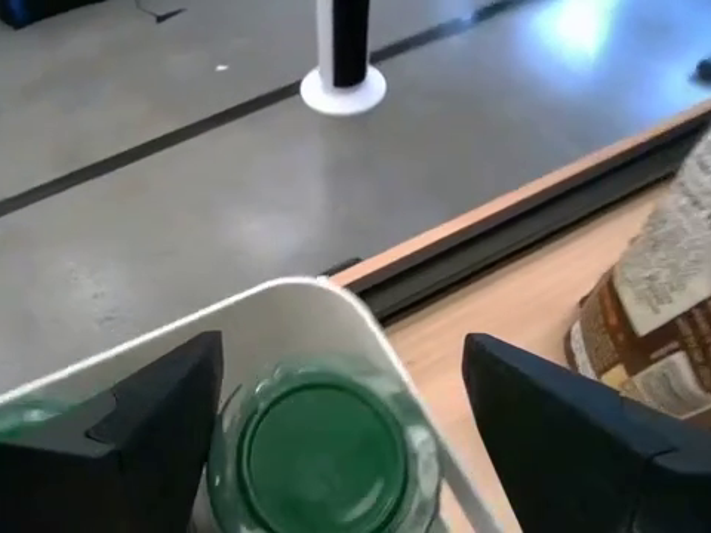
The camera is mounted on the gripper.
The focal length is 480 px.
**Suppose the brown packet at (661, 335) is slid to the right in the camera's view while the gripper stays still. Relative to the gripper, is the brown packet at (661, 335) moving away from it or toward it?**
away from it

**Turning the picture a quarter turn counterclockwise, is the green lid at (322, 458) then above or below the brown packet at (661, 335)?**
below

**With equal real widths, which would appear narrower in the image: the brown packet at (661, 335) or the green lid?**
the brown packet

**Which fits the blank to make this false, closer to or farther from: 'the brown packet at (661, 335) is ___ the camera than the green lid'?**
closer to

